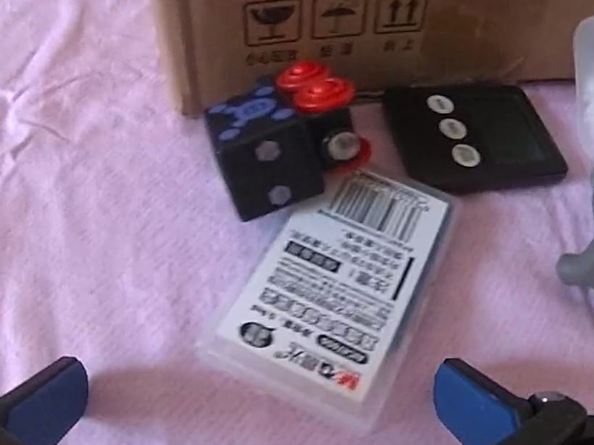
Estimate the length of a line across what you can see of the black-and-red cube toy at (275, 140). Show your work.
Actual size ≈ 4.4 cm
Endpoints: (217, 162), (350, 113)
Size in the image = √((350 − 217)² + (162 − 113)²) = 142 px
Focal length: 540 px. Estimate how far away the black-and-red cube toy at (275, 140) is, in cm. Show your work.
Distance = focal length × actual size / size in the image = 540 × 4.4 / 142 = 16.7 cm
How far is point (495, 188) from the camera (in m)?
0.20
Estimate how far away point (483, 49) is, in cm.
20.4
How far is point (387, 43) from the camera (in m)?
0.20
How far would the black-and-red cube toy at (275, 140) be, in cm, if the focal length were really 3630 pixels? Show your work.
Distance = focal length × actual size / size in the image = 3630 × 4.4 / 142 = 112.5 cm
